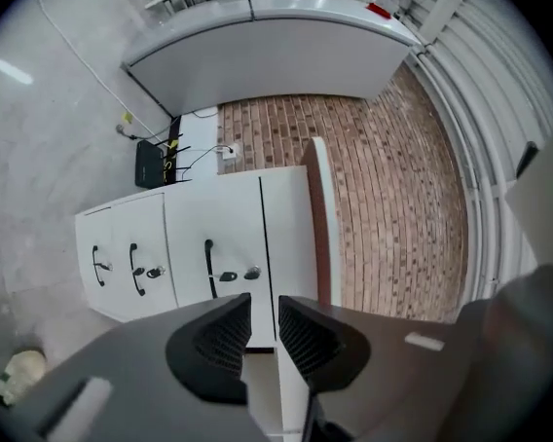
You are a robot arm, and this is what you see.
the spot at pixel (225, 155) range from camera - 855 millimetres.
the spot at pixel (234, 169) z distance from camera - 856 millimetres.
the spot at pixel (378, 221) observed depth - 846 millimetres.
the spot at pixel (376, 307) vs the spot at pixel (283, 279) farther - The spot at pixel (376, 307).
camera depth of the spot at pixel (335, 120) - 886 millimetres.
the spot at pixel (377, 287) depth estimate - 821 millimetres.
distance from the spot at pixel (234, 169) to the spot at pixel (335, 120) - 777 millimetres.
